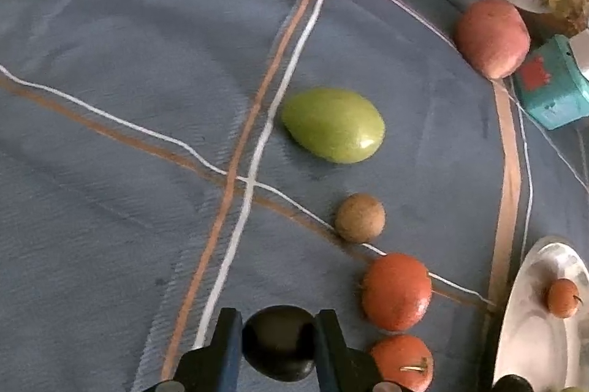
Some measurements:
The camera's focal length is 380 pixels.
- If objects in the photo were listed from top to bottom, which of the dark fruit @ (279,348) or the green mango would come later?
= the dark fruit
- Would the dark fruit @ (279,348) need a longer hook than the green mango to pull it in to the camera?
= no
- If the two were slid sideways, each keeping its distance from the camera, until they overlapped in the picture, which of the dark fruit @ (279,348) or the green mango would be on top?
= the dark fruit
